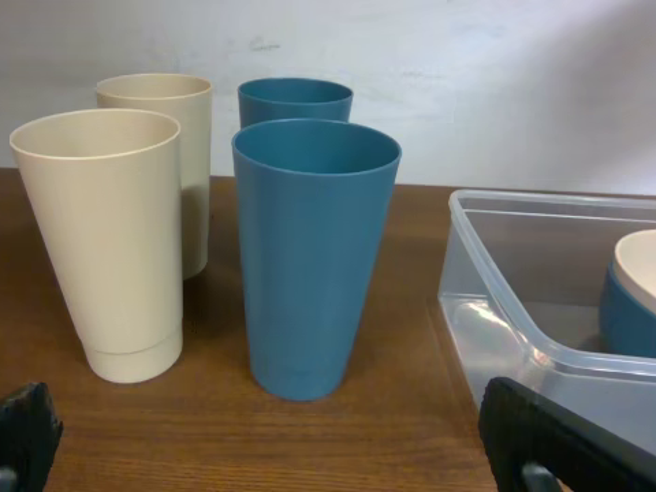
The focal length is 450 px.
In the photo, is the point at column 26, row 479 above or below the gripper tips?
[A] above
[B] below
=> B
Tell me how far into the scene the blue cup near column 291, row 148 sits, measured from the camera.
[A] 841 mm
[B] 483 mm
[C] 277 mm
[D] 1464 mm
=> C
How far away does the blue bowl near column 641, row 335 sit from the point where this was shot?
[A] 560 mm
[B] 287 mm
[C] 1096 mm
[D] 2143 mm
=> B
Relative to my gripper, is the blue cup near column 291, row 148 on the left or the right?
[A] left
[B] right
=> B
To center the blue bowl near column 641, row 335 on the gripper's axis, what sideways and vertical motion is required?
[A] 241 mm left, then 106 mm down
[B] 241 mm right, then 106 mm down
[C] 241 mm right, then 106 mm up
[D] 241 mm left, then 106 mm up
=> B
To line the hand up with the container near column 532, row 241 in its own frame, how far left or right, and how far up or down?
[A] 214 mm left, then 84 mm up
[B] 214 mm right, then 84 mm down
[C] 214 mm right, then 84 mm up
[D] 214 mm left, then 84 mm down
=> B
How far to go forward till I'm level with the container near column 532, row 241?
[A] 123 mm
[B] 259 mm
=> B
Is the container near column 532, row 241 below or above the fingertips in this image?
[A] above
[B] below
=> A
